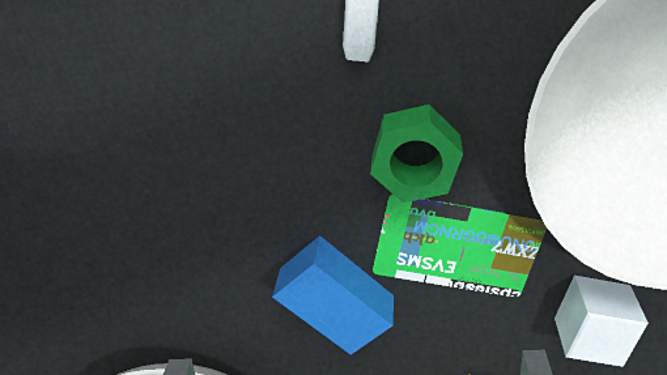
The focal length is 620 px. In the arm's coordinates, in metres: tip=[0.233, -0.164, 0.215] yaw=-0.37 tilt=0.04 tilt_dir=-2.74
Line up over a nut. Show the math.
Nut: at (423, 175)
Where the gripper would land: (385, 82)
Error right in the image ≈ 0.017 m
Error up in the image ≈ -0.044 m
Image right, in the arm's axes = (cos(yaw), sin(yaw)) = (cos(-0.37), sin(-0.37)) = (0.932, -0.362)
Image up, in the arm's axes = (-sin(yaw), cos(yaw)) = (0.362, 0.932)
Move = error right × image right + error up × image up = 0.017 × (0.932, -0.362) + (-0.044) × (0.362, 0.932) = (0.000, -0.047) m
Goal = tip + move = (0.233, -0.164) + (0.000, -0.047) = (0.233, -0.211) m
Distance to move = √(0.000² + (-0.047)²) = 0.047 m
Lined up before moving (within 0.02 m)? 0.047 ≥ 0.02, so no
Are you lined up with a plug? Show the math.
Plug: at (360, 17)
Where the gripper would land: (385, 82)
Error right in the image ≈ -0.009 m
Error up in the image ≈ 0.033 m
Image right, in the arm's axes = (cos(yaw), sin(yaw)) = (cos(-0.37), sin(-0.37)) = (0.932, -0.362)
Image up, in the arm's axes = (-sin(yaw), cos(yaw)) = (0.362, 0.932)
Move = error right × image right + error up × image up = -0.009 × (0.932, -0.362) + 0.033 × (0.362, 0.932) = (0.004, 0.034) m
Goal = tip + move = (0.233, -0.164) + (0.004, 0.034) = (0.237, -0.130) m
Distance to move = √(0.004² + 0.034²) = 0.034 m
Lined up (within 0.02 m)? 0.034 ≥ 0.02, so no
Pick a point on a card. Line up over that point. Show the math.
Card: at (458, 246)
Where the gripper would land: (385, 82)
Error right in the image ≈ 0.036 m
Error up in the image ≈ -0.095 m
Image right, in the arm's axes = (cos(yaw), sin(yaw)) = (cos(-0.37), sin(-0.37)) = (0.932, -0.362)
Image up, in the arm's axes = (-sin(yaw), cos(yaw)) = (0.362, 0.932)
Move = error right × image right + error up × image up = 0.036 × (0.932, -0.362) + (-0.095) × (0.362, 0.932) = (-0.001, -0.102) m
Goal = tip + move = (0.233, -0.164) + (-0.001, -0.102) = (0.232, -0.266) m
Distance to move = √((-0.001)² + (-0.102)²) = 0.102 m
Lined up before moving (within 0.02 m)? 0.102 ≥ 0.02, so no
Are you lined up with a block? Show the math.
Block: at (334, 295)
Where the gripper would land: (385, 82)
Error right in the image ≈ -0.031 m
Error up in the image ≈ -0.108 m
Image right, in the arm's axes = (cos(yaw), sin(yaw)) = (cos(-0.37), sin(-0.37)) = (0.932, -0.362)
Image up, in the arm's axes = (-sin(yaw), cos(yaw)) = (0.362, 0.932)
Move = error right × image right + error up × image up = -0.031 × (0.932, -0.362) + (-0.108) × (0.362, 0.932) = (-0.068, -0.089) m
Goal = tip + move = (0.233, -0.164) + (-0.068, -0.089) = (0.165, -0.253) m
Distance to move = √((-0.068)² + (-0.089)²) = 0.112 m
Lined up (within 0.02 m)? 0.112 ≥ 0.02, so no
